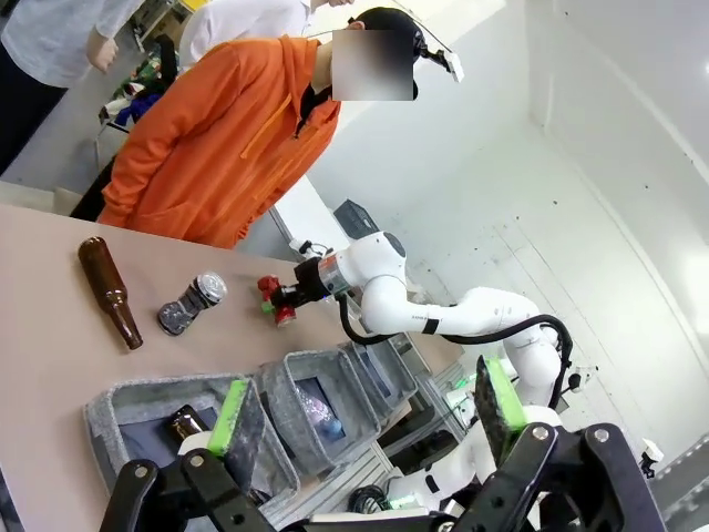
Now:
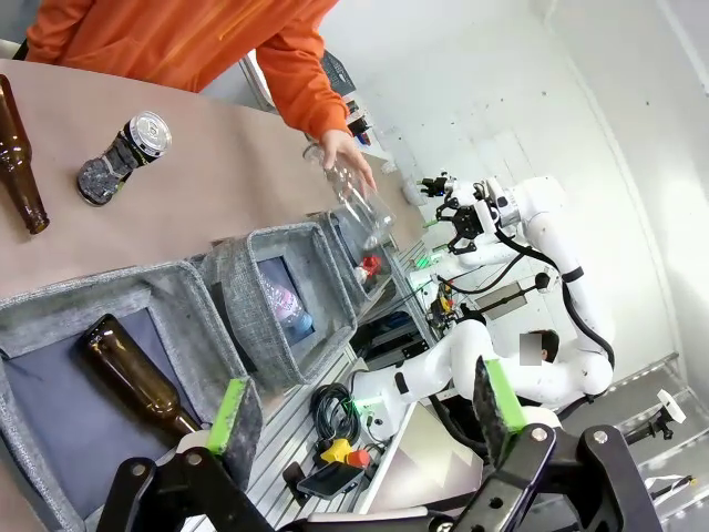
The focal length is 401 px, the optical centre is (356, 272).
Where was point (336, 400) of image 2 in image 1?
[372, 499]
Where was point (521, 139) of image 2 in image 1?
[541, 251]
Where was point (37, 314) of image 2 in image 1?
[135, 400]
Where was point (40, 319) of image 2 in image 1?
[137, 404]
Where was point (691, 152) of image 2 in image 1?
[693, 220]
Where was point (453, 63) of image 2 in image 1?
[468, 191]
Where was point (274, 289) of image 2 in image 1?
[308, 399]
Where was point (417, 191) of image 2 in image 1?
hidden
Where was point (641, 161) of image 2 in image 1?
[655, 243]
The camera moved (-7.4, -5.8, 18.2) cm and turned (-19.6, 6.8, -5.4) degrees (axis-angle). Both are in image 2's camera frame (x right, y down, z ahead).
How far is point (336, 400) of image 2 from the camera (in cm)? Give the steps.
Match in image 1: (372, 499)
Lens distortion: too large to triangulate
Estimated depth ≈ 95.6 cm
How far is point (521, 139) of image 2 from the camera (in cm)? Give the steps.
Match in image 1: (541, 251)
Lens distortion: too large to triangulate
Estimated depth ≈ 301.1 cm
